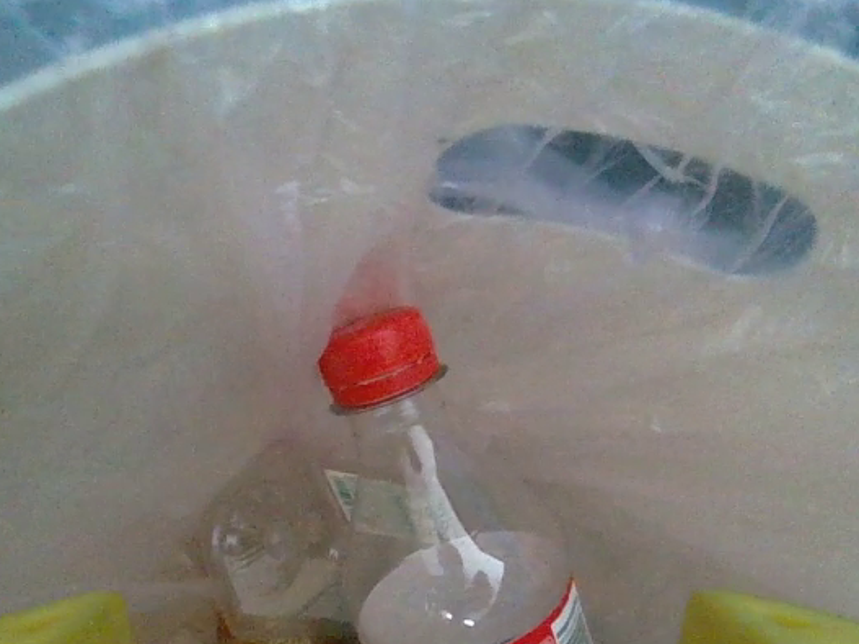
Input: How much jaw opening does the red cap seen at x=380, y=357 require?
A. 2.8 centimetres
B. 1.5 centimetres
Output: A. 2.8 centimetres
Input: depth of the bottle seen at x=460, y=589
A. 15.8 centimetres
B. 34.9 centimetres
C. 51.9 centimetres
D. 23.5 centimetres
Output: A. 15.8 centimetres
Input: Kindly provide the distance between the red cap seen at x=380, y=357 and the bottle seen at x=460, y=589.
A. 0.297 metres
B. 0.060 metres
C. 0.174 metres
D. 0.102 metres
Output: B. 0.060 metres
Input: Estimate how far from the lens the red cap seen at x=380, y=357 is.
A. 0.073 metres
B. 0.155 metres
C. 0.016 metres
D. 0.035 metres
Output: B. 0.155 metres
